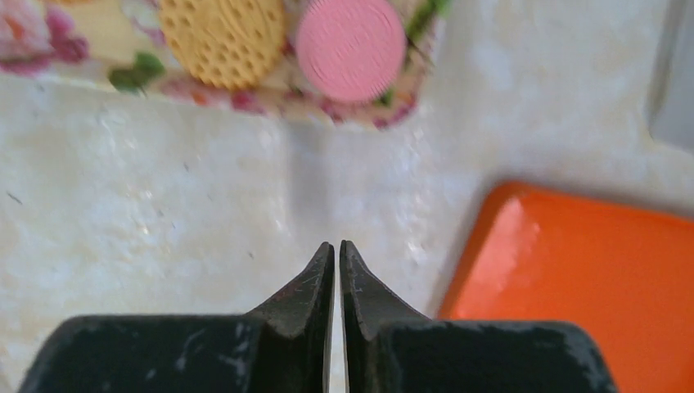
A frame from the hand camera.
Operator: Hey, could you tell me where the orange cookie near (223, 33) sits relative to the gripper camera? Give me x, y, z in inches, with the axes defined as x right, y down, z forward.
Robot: (-1.9, -2.5, 5.3)
